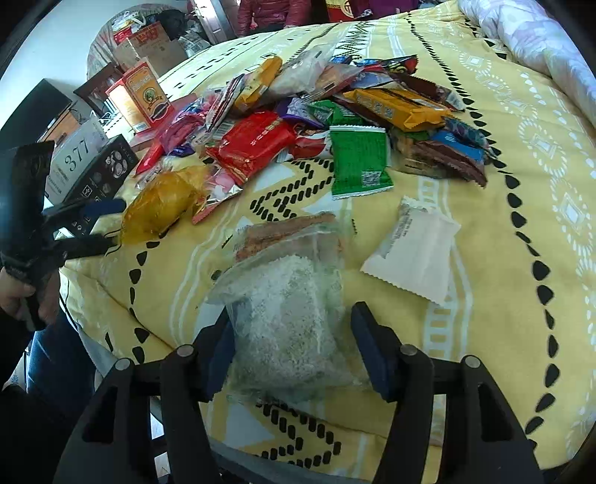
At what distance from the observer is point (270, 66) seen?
0.646ft

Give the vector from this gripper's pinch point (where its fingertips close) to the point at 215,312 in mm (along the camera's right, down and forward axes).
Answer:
(-53, 5, 3)

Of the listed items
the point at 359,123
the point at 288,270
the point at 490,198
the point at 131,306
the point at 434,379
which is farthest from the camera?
the point at 359,123

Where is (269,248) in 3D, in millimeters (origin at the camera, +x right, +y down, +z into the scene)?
(-17, 1, 135)

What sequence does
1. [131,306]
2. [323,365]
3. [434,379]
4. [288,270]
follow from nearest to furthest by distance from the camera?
1. [434,379]
2. [323,365]
3. [288,270]
4. [131,306]

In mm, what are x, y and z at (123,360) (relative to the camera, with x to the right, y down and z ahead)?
(-68, 44, 61)

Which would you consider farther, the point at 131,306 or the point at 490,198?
the point at 131,306

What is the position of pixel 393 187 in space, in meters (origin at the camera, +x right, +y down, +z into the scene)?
(0.076, -0.047, 0.166)

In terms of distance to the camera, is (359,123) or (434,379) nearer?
(434,379)

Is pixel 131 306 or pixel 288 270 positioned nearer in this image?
pixel 288 270

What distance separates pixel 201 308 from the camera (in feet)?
0.448

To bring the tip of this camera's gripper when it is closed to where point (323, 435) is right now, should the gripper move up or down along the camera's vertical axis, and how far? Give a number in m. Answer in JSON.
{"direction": "down", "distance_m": 0.072}

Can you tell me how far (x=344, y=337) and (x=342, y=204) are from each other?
10.1 centimetres

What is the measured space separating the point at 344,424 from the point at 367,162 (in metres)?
0.186

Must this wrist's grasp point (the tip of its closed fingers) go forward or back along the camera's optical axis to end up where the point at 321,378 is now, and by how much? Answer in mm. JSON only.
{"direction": "back", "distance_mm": 31}

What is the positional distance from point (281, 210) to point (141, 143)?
1.266 ft

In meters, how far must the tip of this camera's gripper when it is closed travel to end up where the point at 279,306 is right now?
0.028

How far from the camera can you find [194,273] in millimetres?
154

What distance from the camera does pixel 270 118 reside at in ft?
0.689

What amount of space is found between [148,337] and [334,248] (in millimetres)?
161

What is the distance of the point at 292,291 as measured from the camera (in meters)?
0.108

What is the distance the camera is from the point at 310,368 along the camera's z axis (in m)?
0.094

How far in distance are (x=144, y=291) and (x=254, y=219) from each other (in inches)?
4.51

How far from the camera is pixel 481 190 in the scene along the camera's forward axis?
0.466 feet

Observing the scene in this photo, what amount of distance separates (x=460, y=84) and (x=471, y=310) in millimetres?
360

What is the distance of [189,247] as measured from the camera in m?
0.173

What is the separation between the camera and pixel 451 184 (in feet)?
0.501
